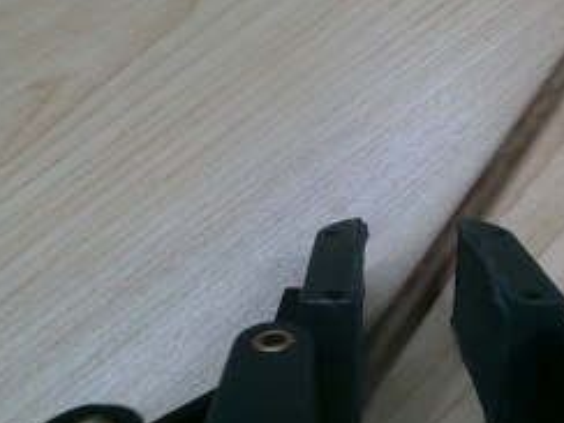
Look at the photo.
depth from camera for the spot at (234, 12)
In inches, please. 6.0in.
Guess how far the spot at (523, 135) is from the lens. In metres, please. 0.121m.
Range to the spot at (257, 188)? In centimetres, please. 12.6cm.
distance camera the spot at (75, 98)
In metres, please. 0.145m.
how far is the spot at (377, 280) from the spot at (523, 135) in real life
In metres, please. 0.054m.
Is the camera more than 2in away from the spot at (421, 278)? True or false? True.
